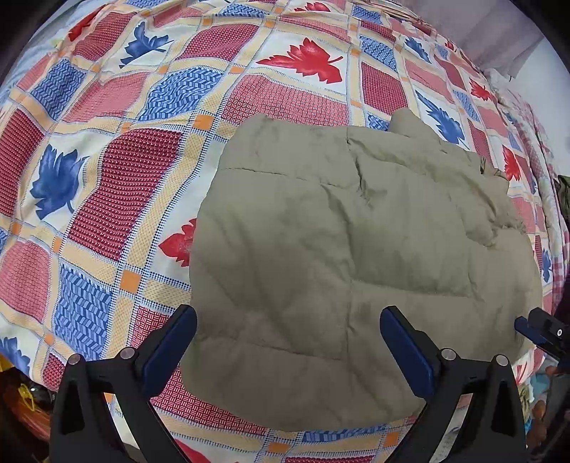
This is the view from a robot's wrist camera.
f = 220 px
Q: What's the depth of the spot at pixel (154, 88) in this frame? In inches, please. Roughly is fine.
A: about 8 inches
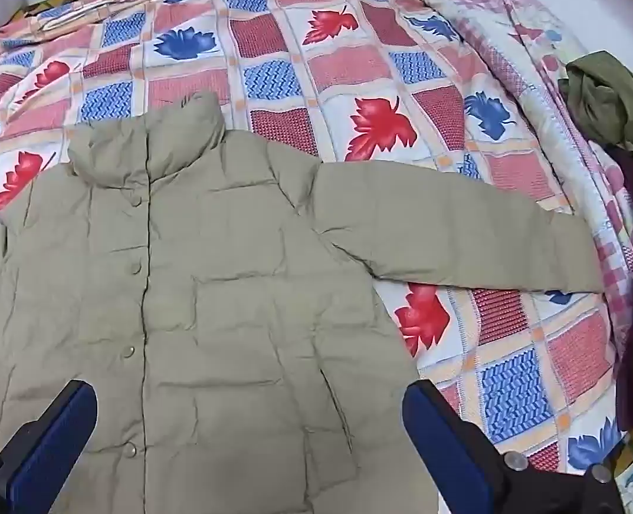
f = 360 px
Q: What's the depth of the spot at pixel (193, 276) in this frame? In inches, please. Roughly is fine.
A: about 15 inches
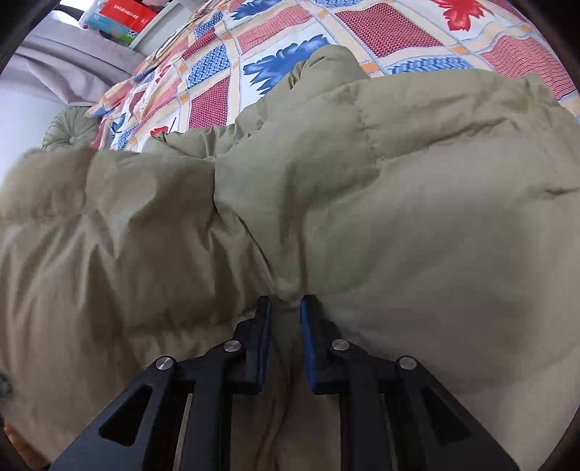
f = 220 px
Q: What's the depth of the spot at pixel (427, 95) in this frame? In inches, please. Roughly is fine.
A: about 3 inches
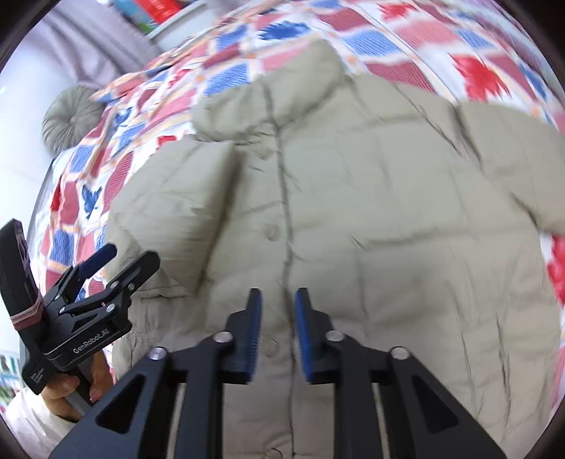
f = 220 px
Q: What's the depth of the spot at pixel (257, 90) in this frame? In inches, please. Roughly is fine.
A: about 9 inches
